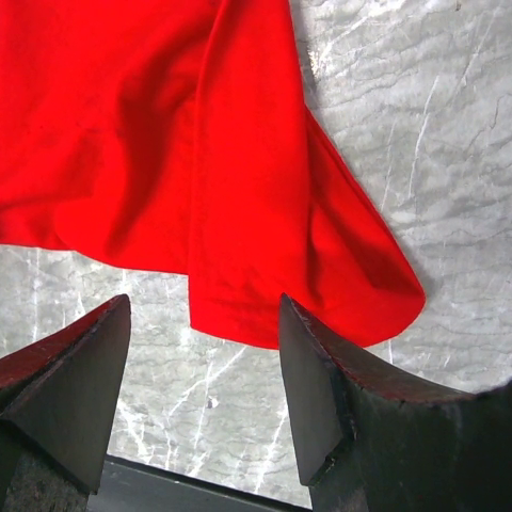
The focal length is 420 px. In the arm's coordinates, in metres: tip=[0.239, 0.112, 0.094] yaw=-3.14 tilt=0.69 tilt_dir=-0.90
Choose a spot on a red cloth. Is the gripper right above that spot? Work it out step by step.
Red cloth: pixel (141, 133)
Going straight down, the gripper lands at: (274, 247)
Error right in the image ~ -0.071 m
Error up in the image ~ 0.053 m
Image right, in the arm's axes = (cos(yaw), sin(yaw)) = (cos(-3.14), sin(-3.14)) = (-1.000, -0.002)
Image up, in the arm's axes = (-sin(yaw), cos(yaw)) = (0.002, -1.000)
Move = error right * image right + error up * image up = -0.071 * (-1.000, -0.002) + 0.053 * (0.002, -1.000) = (0.071, -0.053) m
New position = tip + move = (0.239, 0.112) + (0.071, -0.053) = (0.310, 0.059) m
Length of the move = sqrt(0.071**2 + (-0.053)**2) = 0.089 m
Lined up (within 0.02 m)? 0.089 >= 0.02, so no
